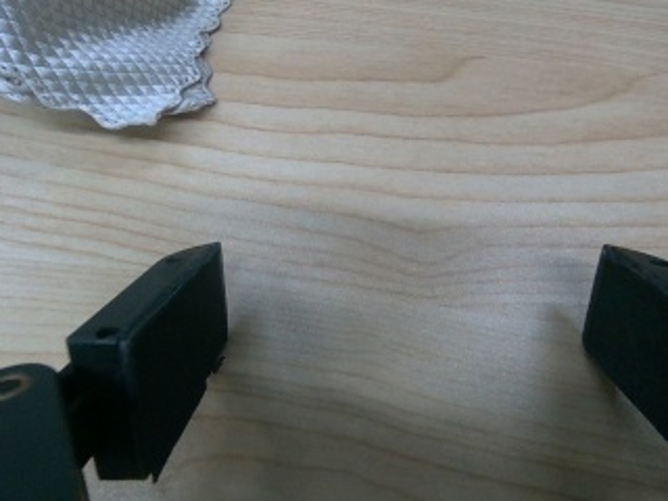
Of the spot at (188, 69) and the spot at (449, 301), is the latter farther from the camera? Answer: No
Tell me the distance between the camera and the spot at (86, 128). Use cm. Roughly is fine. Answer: 13 cm
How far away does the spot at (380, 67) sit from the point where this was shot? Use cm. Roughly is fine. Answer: 14 cm
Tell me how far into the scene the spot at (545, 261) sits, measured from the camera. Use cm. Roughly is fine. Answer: 10 cm
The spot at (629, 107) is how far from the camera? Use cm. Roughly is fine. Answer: 13 cm
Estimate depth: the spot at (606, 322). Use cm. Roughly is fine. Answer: 8 cm
